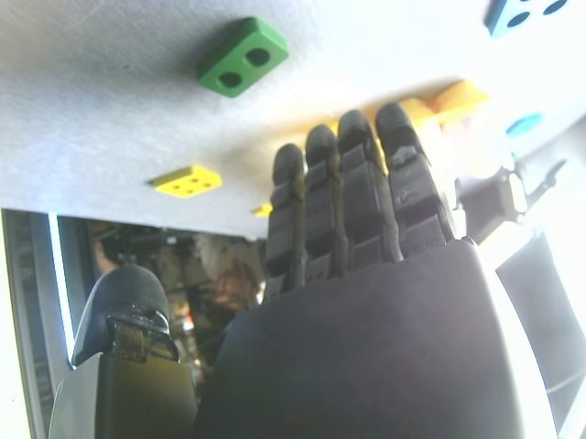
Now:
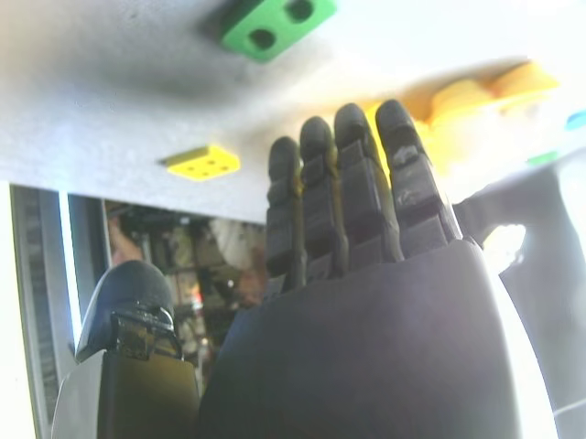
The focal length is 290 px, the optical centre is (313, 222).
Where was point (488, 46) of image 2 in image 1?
[424, 70]
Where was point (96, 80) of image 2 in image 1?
[93, 117]
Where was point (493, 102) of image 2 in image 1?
[434, 117]
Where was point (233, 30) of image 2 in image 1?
[207, 74]
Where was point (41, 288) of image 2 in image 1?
[35, 309]
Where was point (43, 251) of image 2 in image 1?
[35, 275]
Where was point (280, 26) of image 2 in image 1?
[245, 69]
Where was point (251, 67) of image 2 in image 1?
[224, 100]
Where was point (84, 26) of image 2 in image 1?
[85, 77]
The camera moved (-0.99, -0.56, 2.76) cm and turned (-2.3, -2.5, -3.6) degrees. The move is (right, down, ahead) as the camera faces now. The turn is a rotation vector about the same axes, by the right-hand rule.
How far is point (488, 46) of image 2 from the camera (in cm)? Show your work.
In image 1: (424, 70)
Lens distortion: too large to triangulate
Depth ≈ 16.6 cm
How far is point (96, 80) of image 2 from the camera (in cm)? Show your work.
In image 1: (93, 117)
Lens distortion: too large to triangulate
Depth ≈ 12.7 cm
